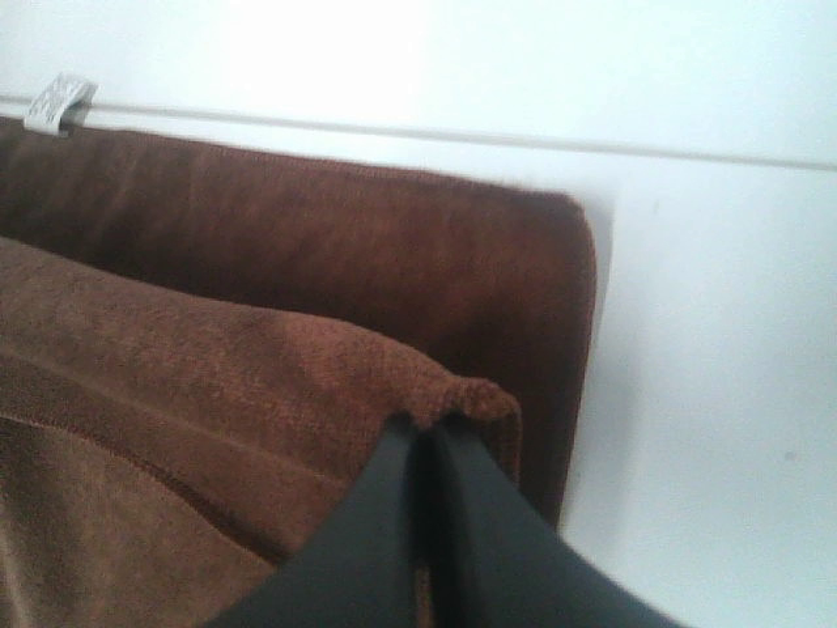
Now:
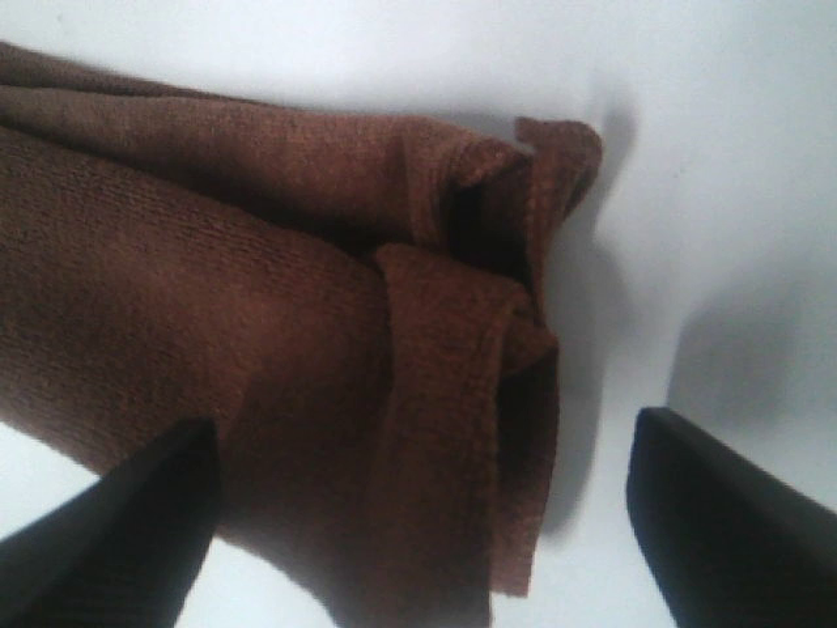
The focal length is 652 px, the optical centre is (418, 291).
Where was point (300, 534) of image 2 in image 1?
out of view
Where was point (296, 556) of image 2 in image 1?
out of view
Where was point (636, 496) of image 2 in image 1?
on the gripper
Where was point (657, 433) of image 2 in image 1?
on the gripper
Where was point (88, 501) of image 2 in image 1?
on the gripper
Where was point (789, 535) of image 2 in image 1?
on the gripper
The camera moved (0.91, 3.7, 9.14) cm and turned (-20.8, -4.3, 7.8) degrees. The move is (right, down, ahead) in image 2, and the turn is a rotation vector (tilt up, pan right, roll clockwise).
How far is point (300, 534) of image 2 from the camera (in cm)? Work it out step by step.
In image 1: out of view, so can't triangulate
Depth ≈ 11.5 cm
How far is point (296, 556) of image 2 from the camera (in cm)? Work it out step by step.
In image 1: out of view, so can't triangulate
Depth ≈ 11.5 cm
